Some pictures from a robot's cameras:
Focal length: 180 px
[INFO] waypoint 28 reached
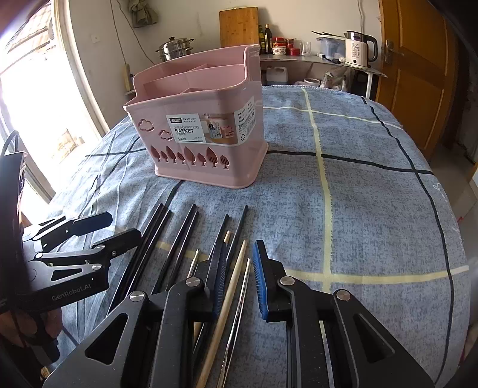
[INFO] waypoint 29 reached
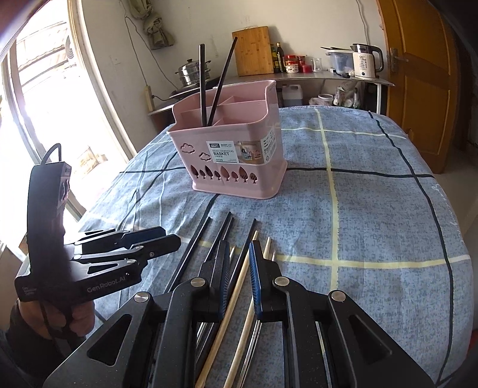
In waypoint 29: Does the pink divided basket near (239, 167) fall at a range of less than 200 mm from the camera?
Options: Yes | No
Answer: No
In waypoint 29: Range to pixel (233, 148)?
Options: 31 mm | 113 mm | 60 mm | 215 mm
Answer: 215 mm
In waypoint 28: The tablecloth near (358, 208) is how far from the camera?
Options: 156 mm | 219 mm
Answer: 156 mm
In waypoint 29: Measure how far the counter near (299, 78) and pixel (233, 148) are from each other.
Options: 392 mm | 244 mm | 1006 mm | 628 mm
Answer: 1006 mm
